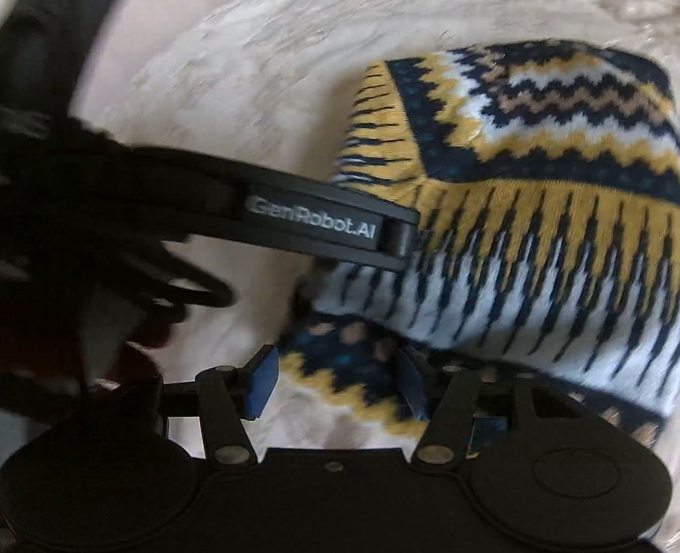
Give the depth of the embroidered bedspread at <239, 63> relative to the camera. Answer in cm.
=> Approximately 35.1 cm.
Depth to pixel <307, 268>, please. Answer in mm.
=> That's 205 mm.
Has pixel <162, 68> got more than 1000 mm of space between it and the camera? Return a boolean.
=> false
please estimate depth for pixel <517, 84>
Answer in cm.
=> Depth: 17.0 cm.
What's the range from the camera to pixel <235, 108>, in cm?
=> Around 30.5 cm.
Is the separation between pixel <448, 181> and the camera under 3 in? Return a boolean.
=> false
